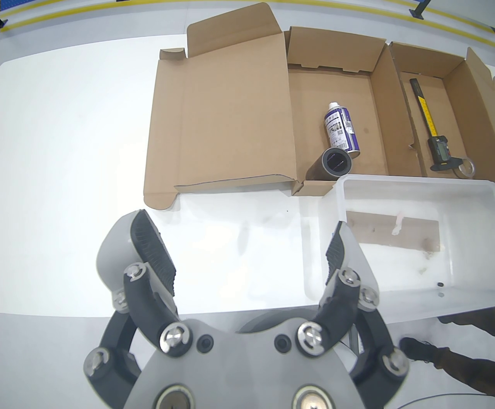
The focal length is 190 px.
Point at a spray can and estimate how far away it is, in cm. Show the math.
Pixel: (341, 134)
Edges: (328, 134), (352, 127)
Apparent size = √((352 - 328)² + (134 - 127)²) = 25 px
Actual size ≈ 4.3 cm
Depth = focal length × actual size / apparent size = 190 × 4.3 / 25 = 32.7 cm
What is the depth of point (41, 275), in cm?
30.7
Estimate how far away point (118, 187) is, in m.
0.34
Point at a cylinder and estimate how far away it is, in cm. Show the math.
Pixel: (334, 164)
Edges: (328, 148), (328, 180)
Apparent size = 180 - 148 = 32 px
Actual size ≈ 5.1 cm
Depth = focal length × actual size / apparent size = 190 × 5.1 / 32 = 30.3 cm
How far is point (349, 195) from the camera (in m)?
0.33
